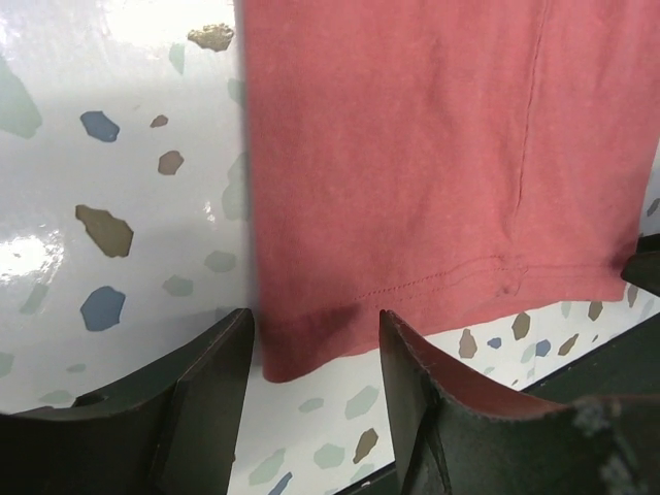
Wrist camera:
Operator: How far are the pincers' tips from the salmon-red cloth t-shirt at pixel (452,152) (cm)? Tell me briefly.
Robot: 9.1 cm away.
